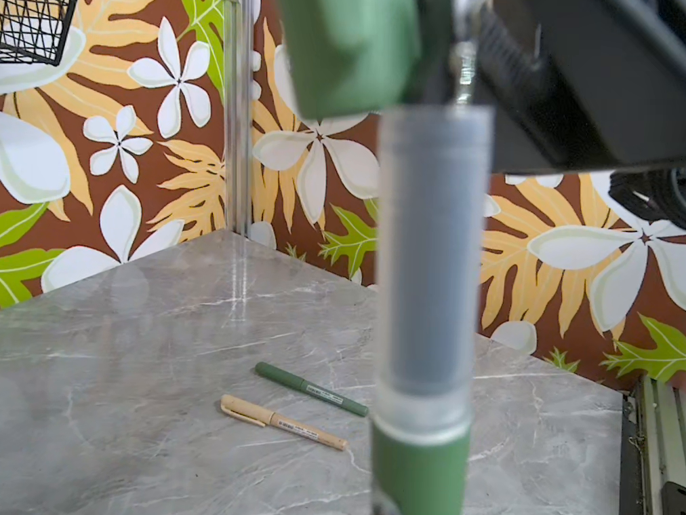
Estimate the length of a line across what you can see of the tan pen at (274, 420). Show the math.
Actual span ≈ 13.6 cm
Opposite edges: (220, 402), (347, 445)
Span in the image = sqrt((347 - 220)^2 + (445 - 402)^2) = 134 px
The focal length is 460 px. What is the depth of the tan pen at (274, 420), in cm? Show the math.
Depth = focal length * actual span / span in the image = 460 * 13.6 / 134 = 46.7 cm
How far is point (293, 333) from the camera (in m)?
0.60
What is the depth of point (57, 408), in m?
0.43
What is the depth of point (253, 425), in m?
0.46
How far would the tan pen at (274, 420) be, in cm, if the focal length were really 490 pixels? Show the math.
Depth = focal length * actual span / span in the image = 490 * 13.6 / 134 = 49.7 cm
